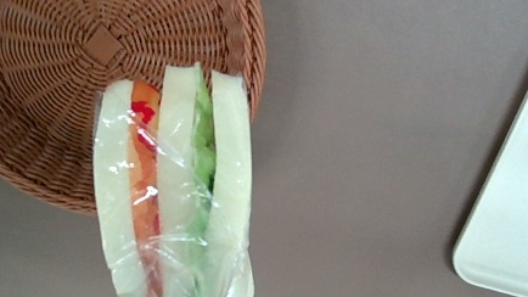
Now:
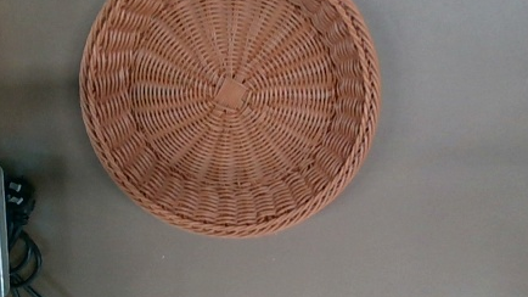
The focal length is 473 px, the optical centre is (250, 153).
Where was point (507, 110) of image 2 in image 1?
[408, 160]
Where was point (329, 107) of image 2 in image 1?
hidden
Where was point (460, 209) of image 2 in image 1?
[329, 252]
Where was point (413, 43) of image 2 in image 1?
[325, 53]
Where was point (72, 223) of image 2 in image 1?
out of view
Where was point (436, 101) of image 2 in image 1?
[333, 127]
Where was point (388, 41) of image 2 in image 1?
[298, 43]
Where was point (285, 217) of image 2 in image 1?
hidden
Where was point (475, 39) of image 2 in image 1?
[394, 71]
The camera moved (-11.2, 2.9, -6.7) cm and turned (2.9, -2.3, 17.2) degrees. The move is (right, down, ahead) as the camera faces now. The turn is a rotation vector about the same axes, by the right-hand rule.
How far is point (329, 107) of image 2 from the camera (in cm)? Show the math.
In image 1: hidden, so can't triangulate
Depth ≈ 49.3 cm
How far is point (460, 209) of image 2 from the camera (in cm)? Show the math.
In image 1: (329, 252)
Lens distortion: small
Without the rotation = (329, 252) rotated by (-2.9, 2.3, -17.2) degrees = (379, 247)
Disparity in x = 379 − 460 = -81 px
Pixels from centre = 379 − 250 = 129 px
Depth = (focal length × move right − pixels from centre × move ahead) ÷ disparity = (473 × (-11.2) − 129 × (-6.7)) ÷ (-81) = (-5297.6 − (-864.3)) ÷ (-81) = -4433.3 ÷ (-81) = 54.7 cm
